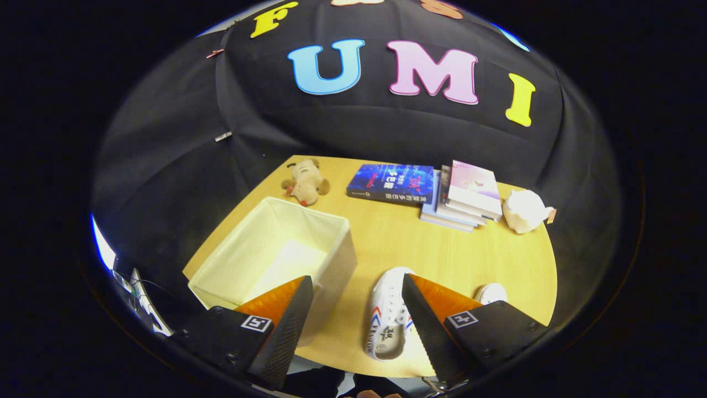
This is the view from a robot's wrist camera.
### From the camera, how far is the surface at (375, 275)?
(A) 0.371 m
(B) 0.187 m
A

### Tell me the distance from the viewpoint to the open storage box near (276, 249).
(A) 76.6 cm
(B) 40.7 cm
B

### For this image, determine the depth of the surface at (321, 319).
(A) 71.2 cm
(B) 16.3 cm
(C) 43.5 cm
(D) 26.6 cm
D

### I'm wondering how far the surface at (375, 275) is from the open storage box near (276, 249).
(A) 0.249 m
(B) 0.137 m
A

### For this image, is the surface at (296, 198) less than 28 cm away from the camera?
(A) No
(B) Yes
A

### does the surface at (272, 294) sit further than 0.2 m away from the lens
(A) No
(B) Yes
A

